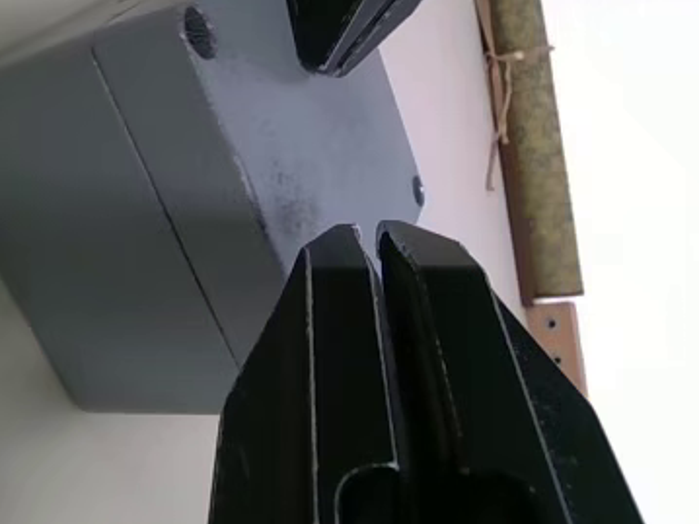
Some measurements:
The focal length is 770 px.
Where along the depth axis is the box at (x=65, y=250), counting from the camera? Report lengths in cm. 12.5 centimetres
Give me the depth of the spot at pixel (x=320, y=57). Report lengths in cm. 13.3 centimetres
In this picture, how far from the camera is the spot at pixel (x=553, y=417)? Report lengths in cm. 6.7 centimetres
How far back from the lens is the spot at pixel (x=370, y=61)? Report lengths in cm. 17.1 centimetres
Need depth of the spot at pixel (x=271, y=143) from the camera. Report lengths in cm. 11.8 centimetres
